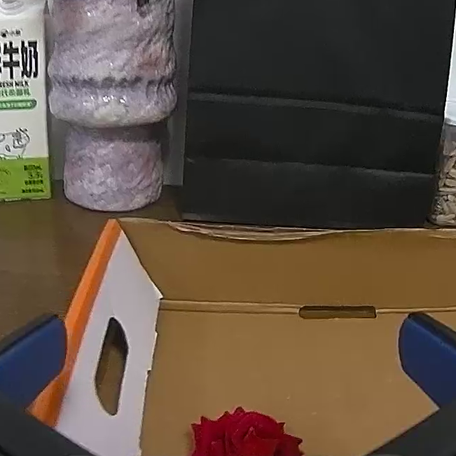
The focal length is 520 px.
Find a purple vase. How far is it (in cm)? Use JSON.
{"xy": [112, 68], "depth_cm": 47.1}
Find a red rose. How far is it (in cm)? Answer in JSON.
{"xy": [237, 436], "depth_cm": 22.3}
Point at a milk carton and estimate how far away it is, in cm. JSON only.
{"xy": [11, 22], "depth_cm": 48.4}
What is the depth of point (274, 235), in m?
0.361
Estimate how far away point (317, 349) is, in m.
0.343
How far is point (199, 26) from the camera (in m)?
0.475
